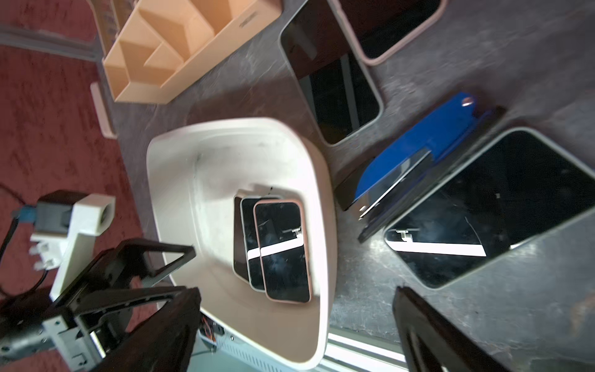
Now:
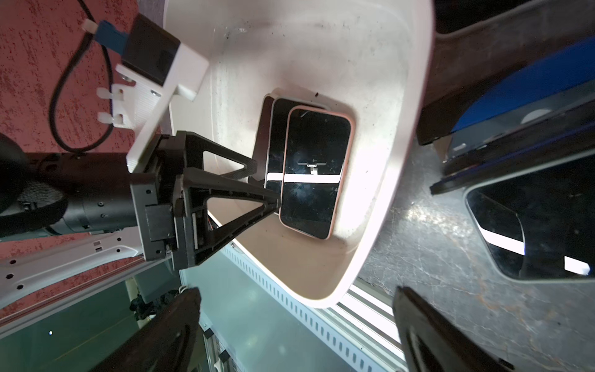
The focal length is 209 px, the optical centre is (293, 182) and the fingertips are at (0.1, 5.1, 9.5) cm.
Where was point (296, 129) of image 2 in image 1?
[262, 218]
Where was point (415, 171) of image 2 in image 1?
[350, 227]
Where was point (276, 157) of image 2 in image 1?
[251, 242]
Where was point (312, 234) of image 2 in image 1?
[297, 300]
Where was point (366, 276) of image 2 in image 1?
[350, 324]
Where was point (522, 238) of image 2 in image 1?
[425, 257]
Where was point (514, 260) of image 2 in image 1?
[428, 274]
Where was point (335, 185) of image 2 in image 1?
[301, 252]
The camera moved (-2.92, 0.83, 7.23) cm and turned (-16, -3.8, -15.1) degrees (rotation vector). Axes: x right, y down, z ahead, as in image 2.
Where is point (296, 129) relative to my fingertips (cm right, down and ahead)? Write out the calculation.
In image 1: (262, 218)
Lens distortion: small, but non-square pixels can throw off triangulation
Depth by eye ≈ 23.6 cm
Right of the camera ≈ 0.3 cm
Down from the camera ≈ -5.5 cm
Offset = (right, down, depth) - fingertips = (0.3, -5.5, 23.6) - (0.1, 5.1, 9.5) = (0.2, -10.6, 14.1) cm
Between the fingers? no
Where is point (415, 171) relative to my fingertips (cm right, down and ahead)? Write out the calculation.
In image 1: (350, 227)
Lens distortion: small
Without the rotation = (350, 227) rotated by (16, 3.8, 15.1) degrees = (357, 184)
Parallax in x = 357 - 415 = -58 px
Pixels from centre = 357 - 293 = 64 px
Depth = (focal length · move right - pixels from centre · move ahead) / parallax = (209 · (-2.92) - 64 · 7.23) / (-58) = (-610.28 - 462.72) / (-58) = -1073 / (-58) = 18.5 cm
Right of the camera ≈ 10.8 cm
Down from the camera ≈ -0.8 cm
Offset = (right, down, depth) - fingertips = (10.8, -0.8, 18.5) - (0.1, 5.1, 9.5) = (10.7, -5.9, 9.0) cm
Between the fingers? no
